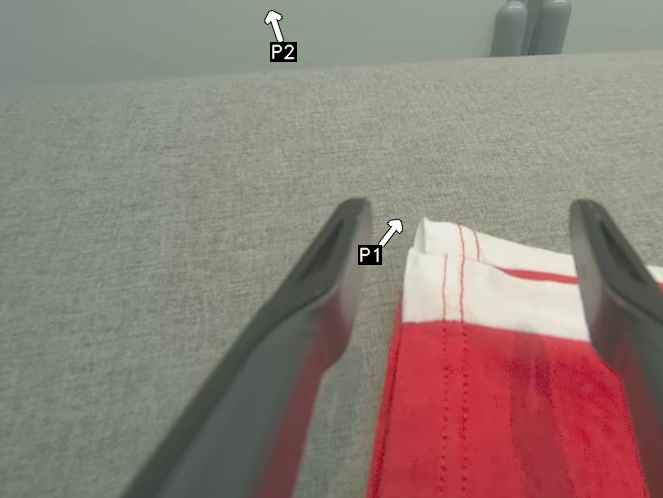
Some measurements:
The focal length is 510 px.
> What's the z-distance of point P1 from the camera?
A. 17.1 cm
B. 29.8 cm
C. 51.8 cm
A
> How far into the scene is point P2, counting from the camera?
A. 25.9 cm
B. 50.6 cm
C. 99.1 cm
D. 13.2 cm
B
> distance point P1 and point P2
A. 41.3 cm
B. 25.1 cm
A
